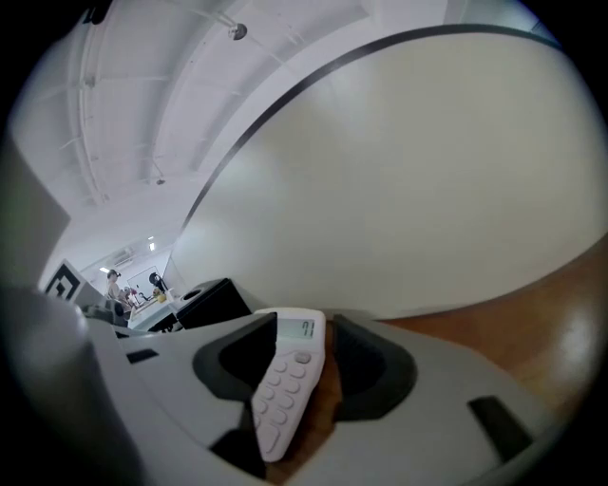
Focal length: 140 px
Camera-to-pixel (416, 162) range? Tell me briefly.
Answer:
Looking through the camera, pixel (416, 162) is about 8.2 centimetres away.
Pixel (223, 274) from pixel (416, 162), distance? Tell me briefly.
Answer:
The distance separating pixel (223, 274) and pixel (416, 162) is roughly 34.8 centimetres.
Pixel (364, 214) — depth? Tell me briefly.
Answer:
Measured from the camera, pixel (364, 214) is 11.5 centimetres away.
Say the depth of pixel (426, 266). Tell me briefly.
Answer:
The photo places pixel (426, 266) at a depth of 10.3 centimetres.
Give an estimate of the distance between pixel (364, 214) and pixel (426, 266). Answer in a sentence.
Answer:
Measured point to point, pixel (364, 214) and pixel (426, 266) are 7.3 centimetres apart.
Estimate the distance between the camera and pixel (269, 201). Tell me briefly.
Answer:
Pixel (269, 201) lies at roughly 15.6 centimetres from the camera.
